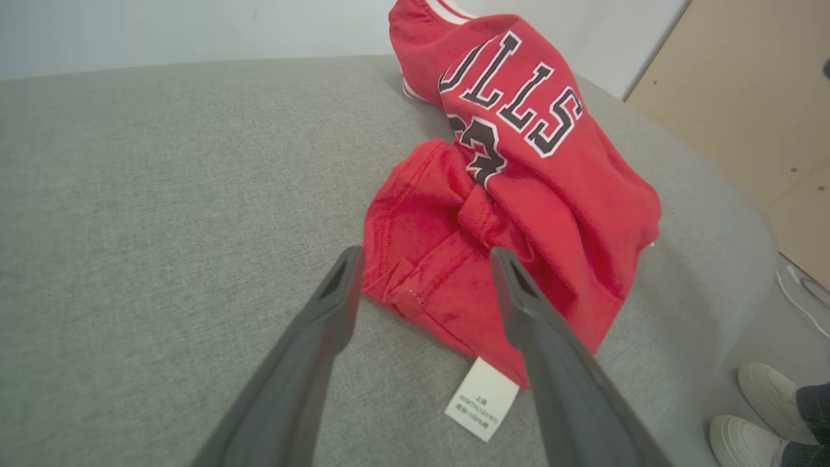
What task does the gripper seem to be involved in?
Handling or folding clothing
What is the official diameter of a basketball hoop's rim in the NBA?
An NBA hoop's rim is 18 inches, or about 46 centimetres, in diameter.
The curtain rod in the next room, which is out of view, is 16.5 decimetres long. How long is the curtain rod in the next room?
The curtain rod is 16.5 decimetres long.
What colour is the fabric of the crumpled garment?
The garment's fabric is mainly red.
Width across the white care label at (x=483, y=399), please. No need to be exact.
3 cm
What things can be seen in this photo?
A crumpled garment with a tag, a grey surface, two gripper fingers, a pair of shoes, a cable and a wooden-looking panel are in view.
